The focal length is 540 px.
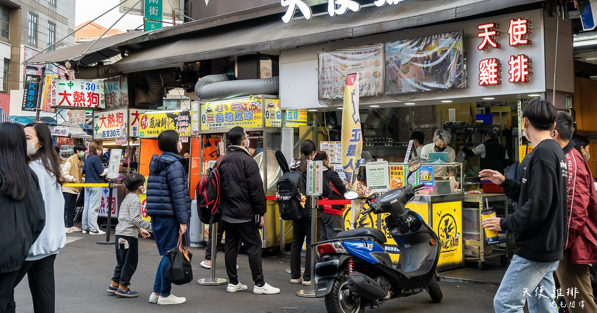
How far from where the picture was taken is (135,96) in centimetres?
1374

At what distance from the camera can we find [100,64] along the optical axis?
13.7 m

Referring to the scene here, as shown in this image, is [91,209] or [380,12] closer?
[380,12]

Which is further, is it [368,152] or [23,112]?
[23,112]

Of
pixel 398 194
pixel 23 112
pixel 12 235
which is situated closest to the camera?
pixel 12 235

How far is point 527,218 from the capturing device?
3.73 meters

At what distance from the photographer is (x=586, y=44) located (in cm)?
1026

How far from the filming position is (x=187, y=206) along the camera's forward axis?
6582 mm

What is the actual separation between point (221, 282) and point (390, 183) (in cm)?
305

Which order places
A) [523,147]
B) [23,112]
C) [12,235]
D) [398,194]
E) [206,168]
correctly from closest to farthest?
[12,235]
[398,194]
[523,147]
[206,168]
[23,112]

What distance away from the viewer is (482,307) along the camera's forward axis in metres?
6.36

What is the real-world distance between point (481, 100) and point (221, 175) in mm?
4069

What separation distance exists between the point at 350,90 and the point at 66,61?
26.4 ft

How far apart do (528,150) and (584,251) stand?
11.6 feet

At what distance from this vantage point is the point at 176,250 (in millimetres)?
6234

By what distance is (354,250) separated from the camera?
18.4 ft

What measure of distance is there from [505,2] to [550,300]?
4.23m

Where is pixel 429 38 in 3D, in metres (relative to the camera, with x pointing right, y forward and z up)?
(1.94, 8.05, 1.76)

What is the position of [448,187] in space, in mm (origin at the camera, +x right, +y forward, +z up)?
(2323, 8422, -482)

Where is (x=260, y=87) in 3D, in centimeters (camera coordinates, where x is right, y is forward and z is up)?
(-71, 1027, 131)

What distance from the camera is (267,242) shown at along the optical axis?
387 inches

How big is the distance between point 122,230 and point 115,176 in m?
5.02

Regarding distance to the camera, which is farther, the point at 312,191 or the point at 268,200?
the point at 268,200
